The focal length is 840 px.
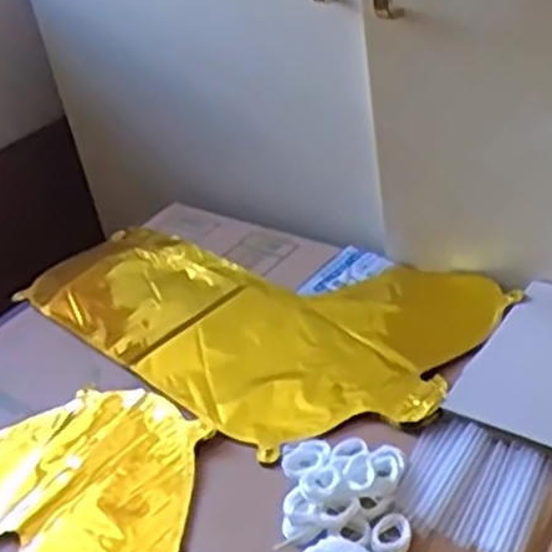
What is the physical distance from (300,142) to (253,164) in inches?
3.15

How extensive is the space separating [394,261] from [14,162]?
0.590 meters

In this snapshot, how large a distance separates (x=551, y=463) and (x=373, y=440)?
4.55 inches

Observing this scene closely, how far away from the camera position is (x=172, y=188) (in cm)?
119.0

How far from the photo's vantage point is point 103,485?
576 millimetres

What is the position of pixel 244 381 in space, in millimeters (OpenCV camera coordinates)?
(-23, 78, 637)

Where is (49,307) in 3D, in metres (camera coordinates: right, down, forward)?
(-0.203, 0.028, 0.783)

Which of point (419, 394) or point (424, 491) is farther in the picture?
point (419, 394)

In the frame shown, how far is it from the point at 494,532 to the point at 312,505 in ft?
0.359

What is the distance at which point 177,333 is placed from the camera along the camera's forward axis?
702mm

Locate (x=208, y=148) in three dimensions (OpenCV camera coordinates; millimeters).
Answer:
(-91, -173, 1149)

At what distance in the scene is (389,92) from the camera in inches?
26.52

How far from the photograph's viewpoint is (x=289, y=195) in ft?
3.825

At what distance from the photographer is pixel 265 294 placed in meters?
0.722

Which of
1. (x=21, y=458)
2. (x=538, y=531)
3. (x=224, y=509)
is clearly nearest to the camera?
(x=538, y=531)

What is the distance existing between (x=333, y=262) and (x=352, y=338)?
119 millimetres

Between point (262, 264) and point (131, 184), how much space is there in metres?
0.472

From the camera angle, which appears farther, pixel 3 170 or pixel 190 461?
pixel 3 170

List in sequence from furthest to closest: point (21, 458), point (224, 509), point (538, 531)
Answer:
point (21, 458)
point (224, 509)
point (538, 531)

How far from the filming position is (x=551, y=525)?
0.499 m

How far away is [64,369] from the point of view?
2.191ft

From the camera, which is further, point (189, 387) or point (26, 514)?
point (189, 387)

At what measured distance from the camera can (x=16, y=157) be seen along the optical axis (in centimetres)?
113.4
